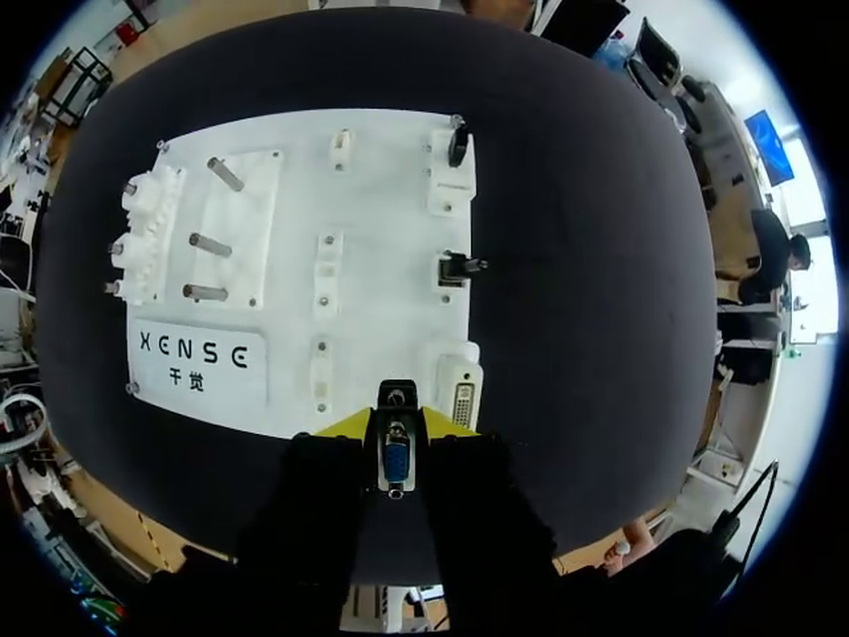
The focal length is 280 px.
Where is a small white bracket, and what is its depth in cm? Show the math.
Location: (328, 255)
Edges: (324, 318), (330, 230)
Apparent size = √((330 - 324)² + (318 - 230)²) = 88 px
Physical size ≈ 5.8 cm
Depth = focal length × physical size / apparent size = 280 × 5.8 / 88 = 18.5 cm
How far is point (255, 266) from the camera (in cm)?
16.9
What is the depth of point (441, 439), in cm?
8.1
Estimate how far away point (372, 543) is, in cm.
18.7
